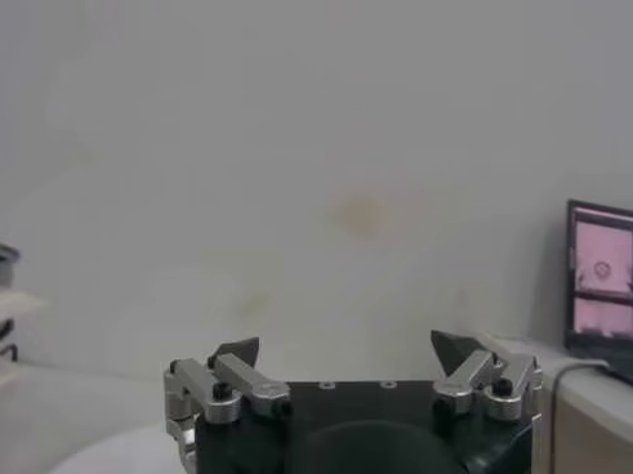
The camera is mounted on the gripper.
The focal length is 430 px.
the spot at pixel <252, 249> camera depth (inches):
28.1
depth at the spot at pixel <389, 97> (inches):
28.7
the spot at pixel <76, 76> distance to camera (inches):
27.1
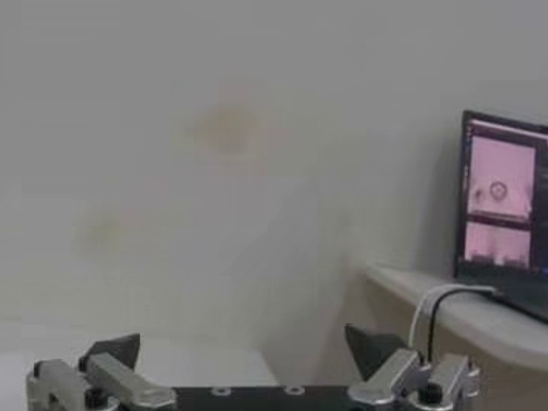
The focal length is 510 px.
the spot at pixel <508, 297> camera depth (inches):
25.6
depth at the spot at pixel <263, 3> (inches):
29.5
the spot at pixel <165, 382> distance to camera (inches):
23.6
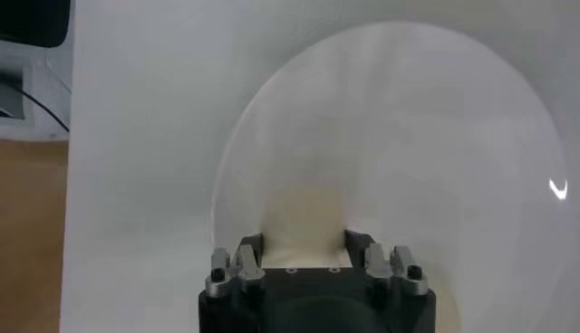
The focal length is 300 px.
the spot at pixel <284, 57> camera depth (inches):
9.5
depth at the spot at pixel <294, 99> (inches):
9.0
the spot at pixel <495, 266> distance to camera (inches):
10.8
